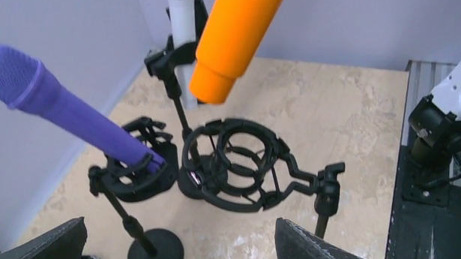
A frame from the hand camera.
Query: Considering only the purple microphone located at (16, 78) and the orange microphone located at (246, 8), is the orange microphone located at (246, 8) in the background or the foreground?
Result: the foreground
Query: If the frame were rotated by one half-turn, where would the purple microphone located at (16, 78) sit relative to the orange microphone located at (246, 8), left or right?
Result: right
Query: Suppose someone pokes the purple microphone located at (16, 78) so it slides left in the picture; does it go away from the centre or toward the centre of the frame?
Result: away from the centre
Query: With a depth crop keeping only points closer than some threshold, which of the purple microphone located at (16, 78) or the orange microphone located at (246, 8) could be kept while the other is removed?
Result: the orange microphone
